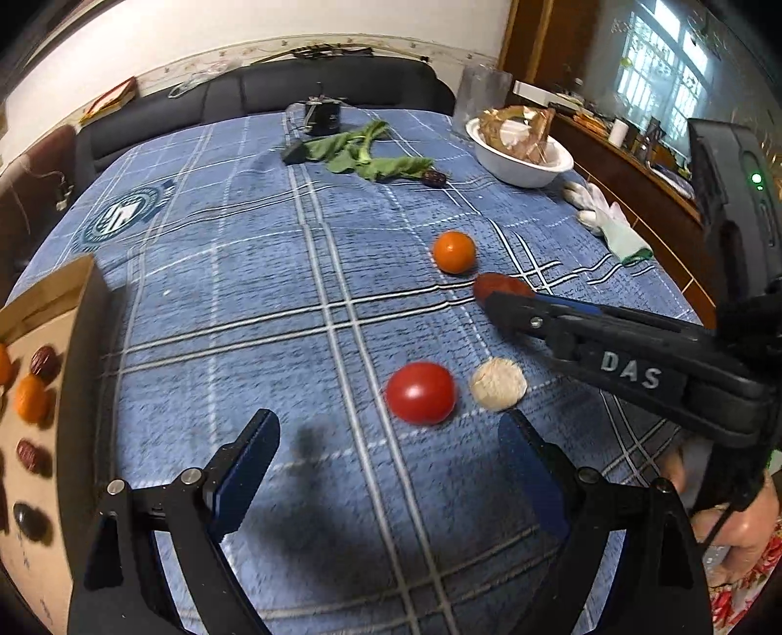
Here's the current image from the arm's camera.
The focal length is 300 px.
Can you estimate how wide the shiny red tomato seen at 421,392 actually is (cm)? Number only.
3.4

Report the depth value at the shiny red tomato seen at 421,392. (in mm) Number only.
127

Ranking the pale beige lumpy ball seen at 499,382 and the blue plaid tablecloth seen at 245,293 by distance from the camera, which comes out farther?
blue plaid tablecloth

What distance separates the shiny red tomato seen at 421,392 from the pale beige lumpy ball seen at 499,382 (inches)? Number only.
1.8

